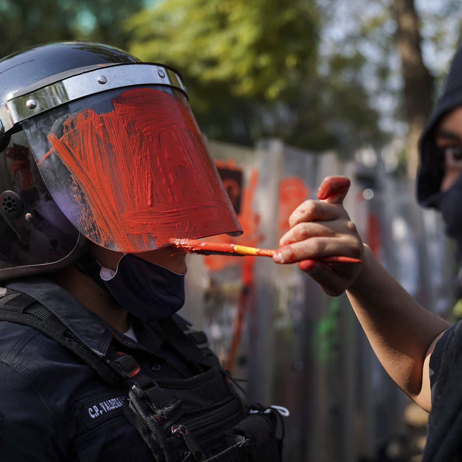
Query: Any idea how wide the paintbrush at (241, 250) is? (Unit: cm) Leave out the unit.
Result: 1.2
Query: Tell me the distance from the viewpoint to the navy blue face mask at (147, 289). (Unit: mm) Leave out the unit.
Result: 946
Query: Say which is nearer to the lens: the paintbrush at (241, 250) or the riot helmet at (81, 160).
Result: paintbrush
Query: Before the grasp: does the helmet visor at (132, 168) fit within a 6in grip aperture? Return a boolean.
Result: false
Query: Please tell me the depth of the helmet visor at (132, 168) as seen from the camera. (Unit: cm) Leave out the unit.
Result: 94.3
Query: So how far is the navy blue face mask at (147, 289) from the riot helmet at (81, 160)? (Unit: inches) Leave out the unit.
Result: 7.4
